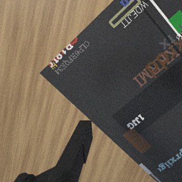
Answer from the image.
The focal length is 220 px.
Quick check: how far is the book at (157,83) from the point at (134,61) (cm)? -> 2.8 centimeters
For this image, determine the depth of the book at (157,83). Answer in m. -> 0.188 meters
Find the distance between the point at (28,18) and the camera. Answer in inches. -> 8.4 inches
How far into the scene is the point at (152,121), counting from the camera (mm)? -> 201 millimeters
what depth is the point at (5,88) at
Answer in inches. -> 9.6 inches
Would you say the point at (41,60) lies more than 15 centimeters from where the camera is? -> Yes
